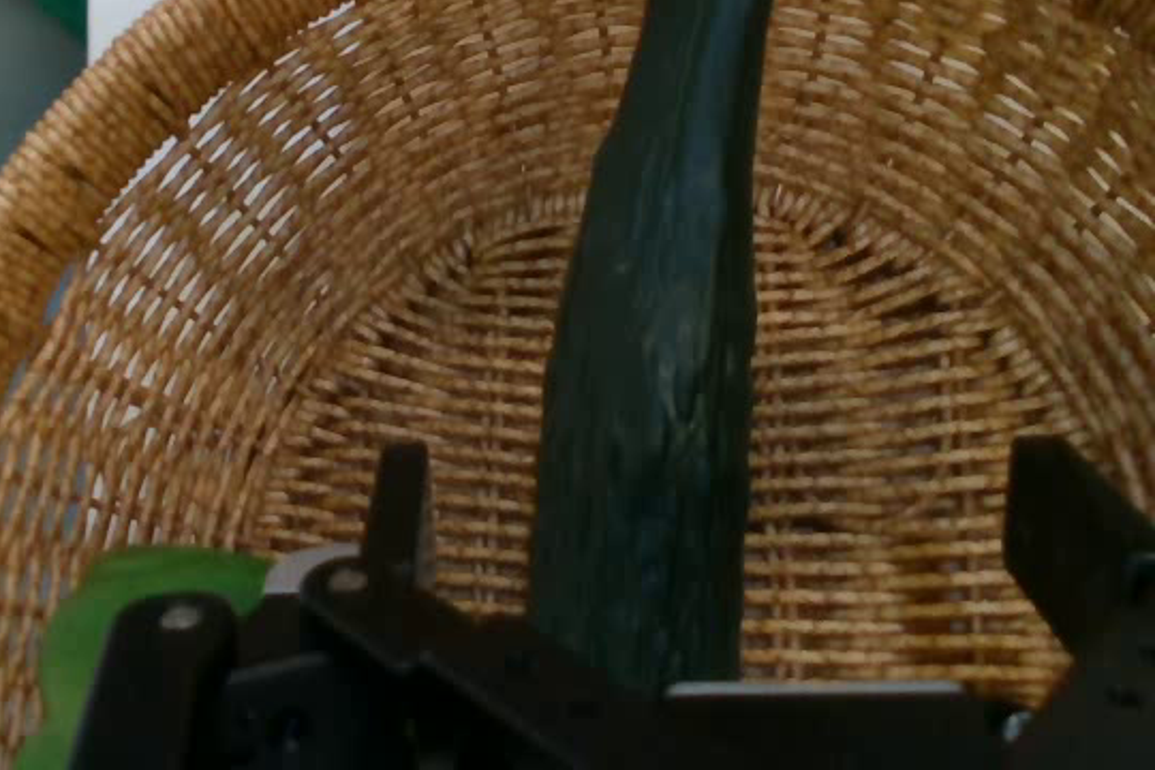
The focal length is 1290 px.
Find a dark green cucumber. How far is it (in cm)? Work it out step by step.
Location: (644, 490)
Edges: (576, 249), (752, 259)
Span in the image = sqrt((752 - 576)^2 + (259 - 249)^2) = 176 px
True span: about 2.9 cm
Distance from the camera = focal length * true span / span in the image = 1290 * 2.9 / 176 = 21.3 cm
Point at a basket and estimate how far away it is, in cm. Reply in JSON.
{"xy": [368, 105], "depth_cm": 28.4}
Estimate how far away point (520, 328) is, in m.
0.284
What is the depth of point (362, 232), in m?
0.292
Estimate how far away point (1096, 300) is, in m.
0.245
